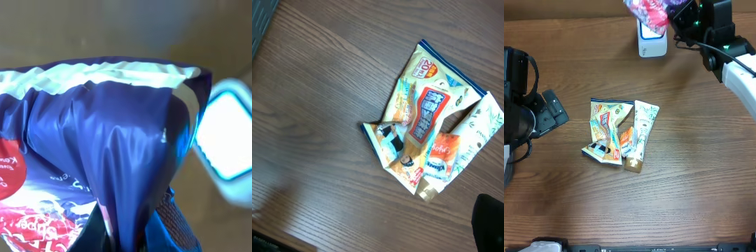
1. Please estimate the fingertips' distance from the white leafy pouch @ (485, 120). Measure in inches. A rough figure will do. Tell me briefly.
15 inches in a straight line.
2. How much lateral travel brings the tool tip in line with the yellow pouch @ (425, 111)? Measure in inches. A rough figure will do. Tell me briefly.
5 inches to the right.
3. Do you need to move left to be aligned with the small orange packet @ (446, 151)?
No.
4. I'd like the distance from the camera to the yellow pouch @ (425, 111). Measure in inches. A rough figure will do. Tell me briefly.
Estimated at 14 inches.
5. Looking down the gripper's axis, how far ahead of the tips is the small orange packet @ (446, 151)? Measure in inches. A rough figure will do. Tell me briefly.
Close to 9 inches.
